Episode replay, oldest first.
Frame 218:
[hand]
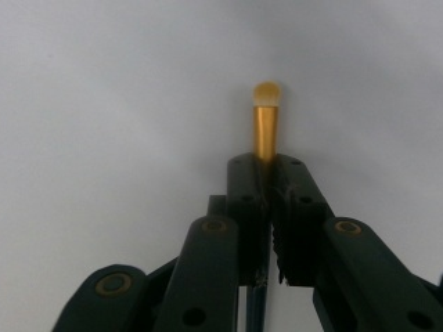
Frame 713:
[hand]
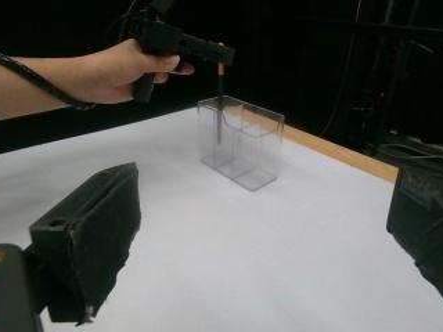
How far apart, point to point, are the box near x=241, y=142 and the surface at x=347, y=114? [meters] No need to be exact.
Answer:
1.33 m
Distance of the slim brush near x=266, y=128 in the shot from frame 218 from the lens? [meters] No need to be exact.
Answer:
0.09 m
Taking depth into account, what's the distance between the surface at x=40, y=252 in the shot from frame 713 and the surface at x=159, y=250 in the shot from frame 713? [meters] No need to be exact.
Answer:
0.28 m
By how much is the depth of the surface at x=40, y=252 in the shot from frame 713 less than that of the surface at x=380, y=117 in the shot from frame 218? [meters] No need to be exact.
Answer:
0.05 m
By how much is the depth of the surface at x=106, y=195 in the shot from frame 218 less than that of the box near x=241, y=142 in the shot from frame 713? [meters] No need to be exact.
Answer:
0.30 m
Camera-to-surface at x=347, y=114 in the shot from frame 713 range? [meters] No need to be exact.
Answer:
1.56 m
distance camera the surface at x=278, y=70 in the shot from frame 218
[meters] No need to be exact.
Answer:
0.11 m
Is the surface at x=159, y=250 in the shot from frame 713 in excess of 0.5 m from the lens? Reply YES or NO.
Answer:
NO
